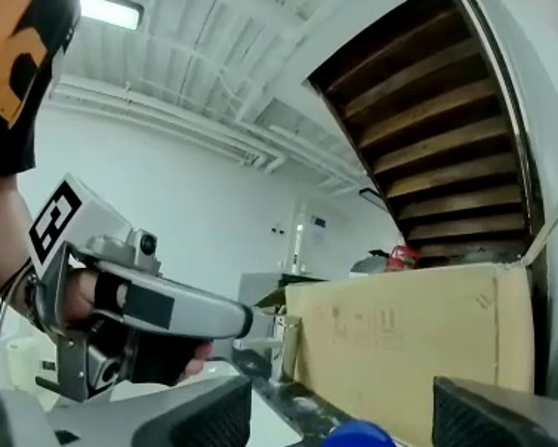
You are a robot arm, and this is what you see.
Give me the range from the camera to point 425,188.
66.4 in
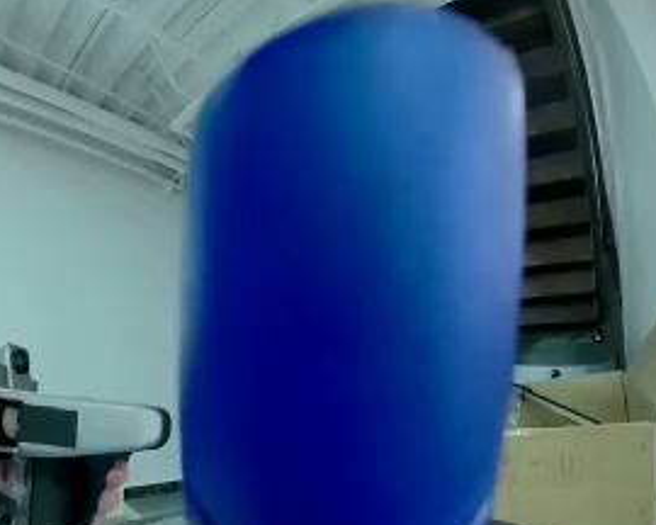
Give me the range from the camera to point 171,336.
99.6 in
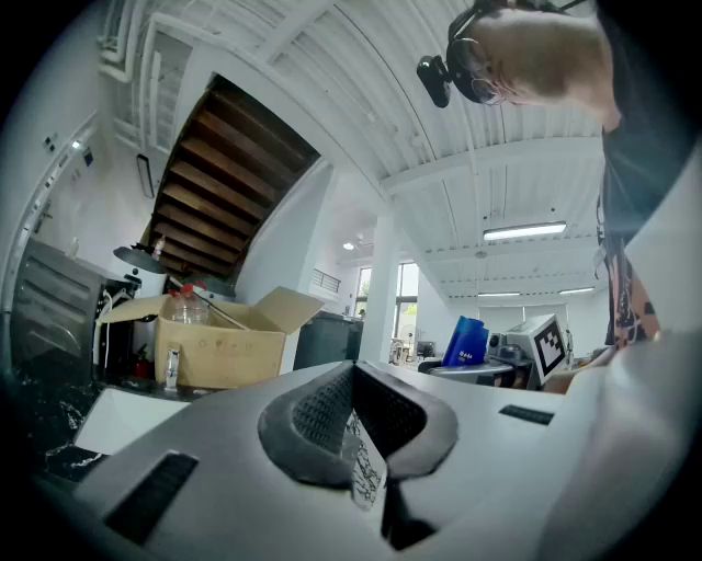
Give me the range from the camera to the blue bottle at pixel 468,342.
7.2 in
